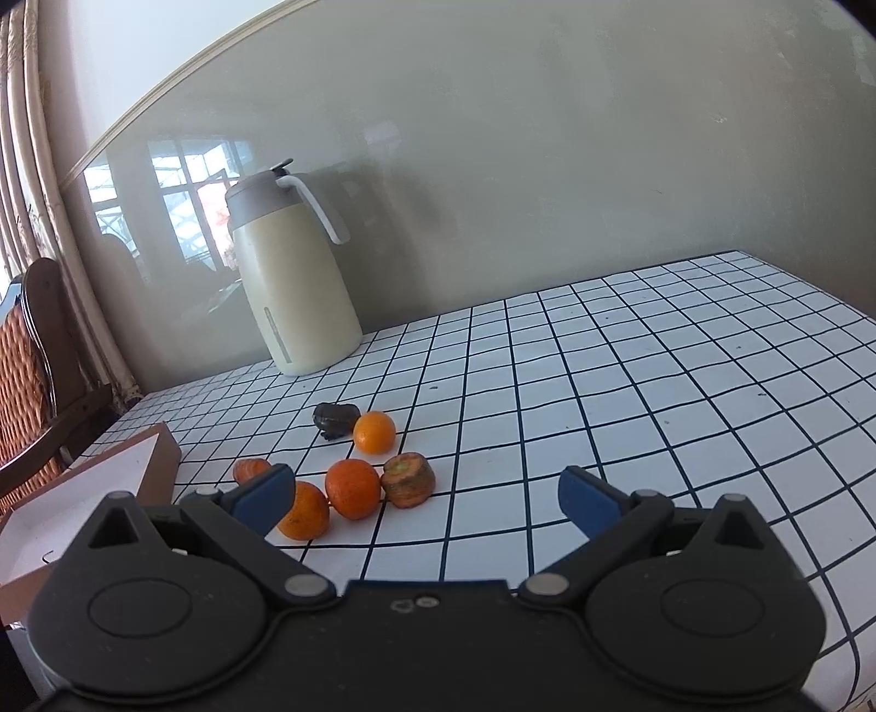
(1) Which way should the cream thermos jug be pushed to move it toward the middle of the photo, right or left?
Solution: Right
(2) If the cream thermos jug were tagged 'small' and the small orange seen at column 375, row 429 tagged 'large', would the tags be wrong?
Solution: Yes
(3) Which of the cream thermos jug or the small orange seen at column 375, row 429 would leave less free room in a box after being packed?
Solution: The cream thermos jug
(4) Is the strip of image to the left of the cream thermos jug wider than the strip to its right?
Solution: No
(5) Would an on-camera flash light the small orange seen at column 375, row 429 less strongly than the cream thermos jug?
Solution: No
